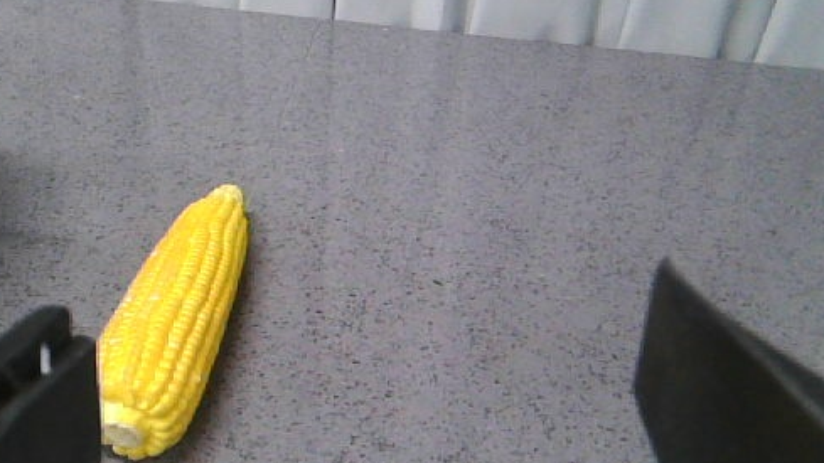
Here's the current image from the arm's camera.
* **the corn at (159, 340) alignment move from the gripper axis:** Left 9 cm, down 14 cm.
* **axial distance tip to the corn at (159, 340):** 20 cm.
